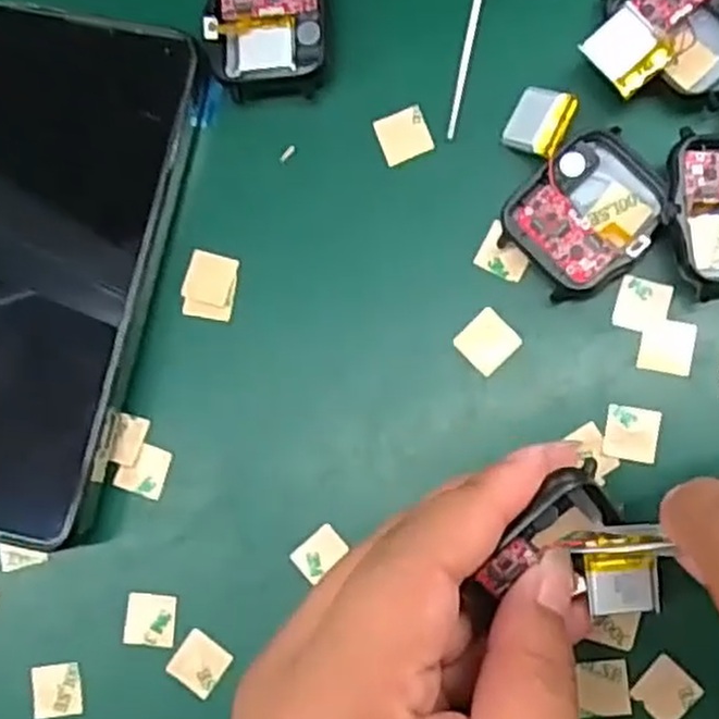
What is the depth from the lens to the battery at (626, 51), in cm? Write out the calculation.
Opposite edges: (603, 22), (654, 76)
Physical span parallel to the image plane ≈ 2.1 cm
Span in pixels = √((654 - 603)² + (76 - 22)²) = 74 px
Focal length ≈ 860 px
Depth = focal length · physical span / span in pixels = 860 · 2.1 / 74 = 24.4 cm
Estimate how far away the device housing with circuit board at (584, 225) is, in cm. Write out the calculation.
Opposite edges: (531, 261), (645, 164)
Physical span parallel to the image plane ≈ 4.4 cm
Span in pixels = √((645 - 531)² + (261 - 164)²) = 150 px
Depth = focal length · physical span / span in pixels = 860 · 4.4 / 150 = 25.2 cm
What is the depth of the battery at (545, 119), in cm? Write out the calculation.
Opposite edges: (553, 90), (524, 153)
Physical span parallel to the image plane ≈ 2.1 cm
Span in pixels = √((553 - 524)² + (153 - 90)²) = 69 px
Depth = focal length · physical span / span in pixels = 860 · 2.1 / 69 = 26.2 cm
